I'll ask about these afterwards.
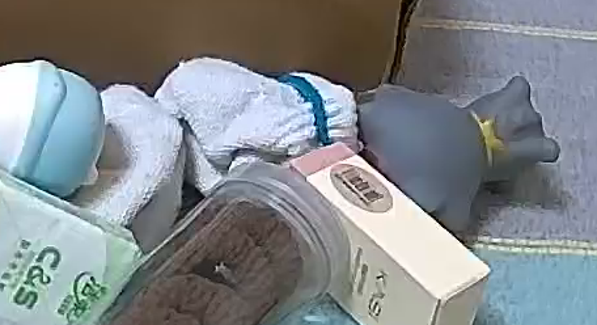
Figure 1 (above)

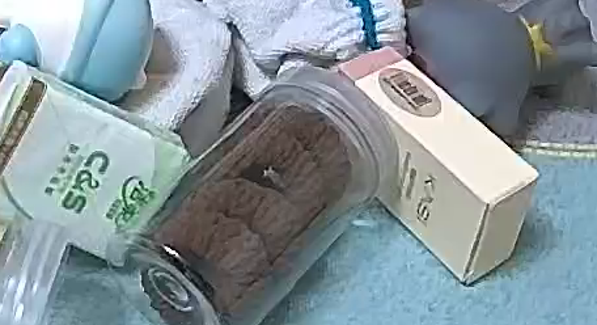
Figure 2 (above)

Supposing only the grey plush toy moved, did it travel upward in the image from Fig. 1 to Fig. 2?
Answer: yes
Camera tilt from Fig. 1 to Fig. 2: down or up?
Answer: down
